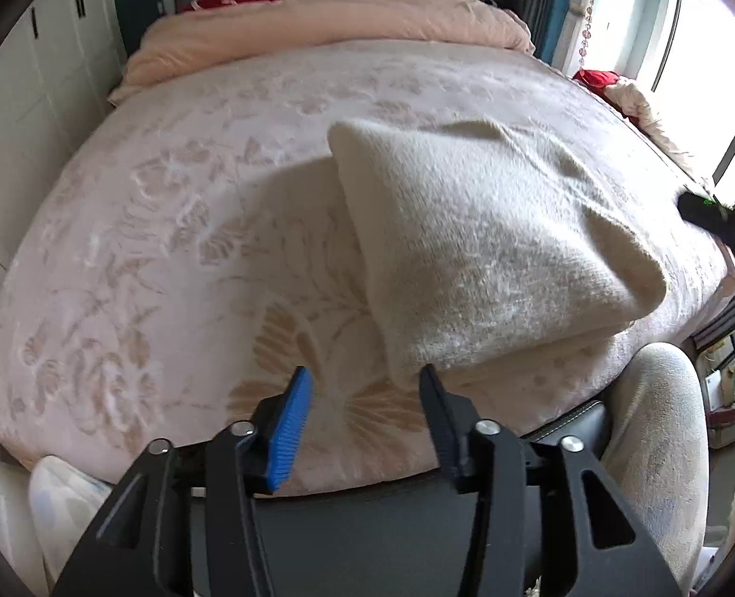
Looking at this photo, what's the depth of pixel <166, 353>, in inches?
7.2
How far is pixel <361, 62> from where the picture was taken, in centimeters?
52.0
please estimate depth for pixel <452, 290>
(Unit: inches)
5.9
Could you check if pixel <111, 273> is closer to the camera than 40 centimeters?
yes
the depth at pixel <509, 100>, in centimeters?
46.1
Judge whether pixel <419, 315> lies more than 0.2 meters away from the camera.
no
